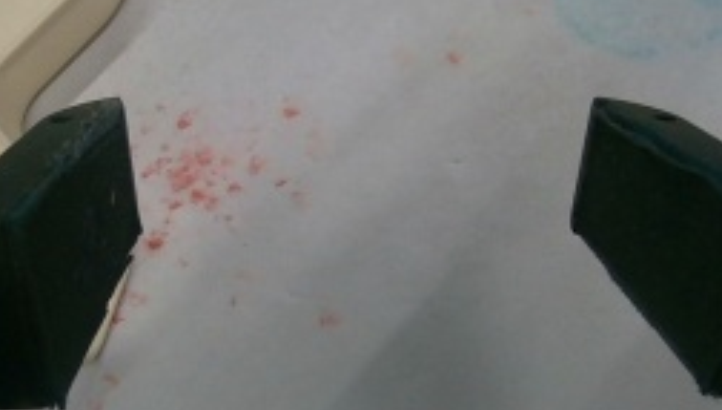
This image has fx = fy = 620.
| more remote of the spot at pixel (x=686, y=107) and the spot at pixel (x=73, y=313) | the spot at pixel (x=686, y=107) |
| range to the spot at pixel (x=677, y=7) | 15.7 centimetres |
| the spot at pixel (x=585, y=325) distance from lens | 13.5 centimetres |
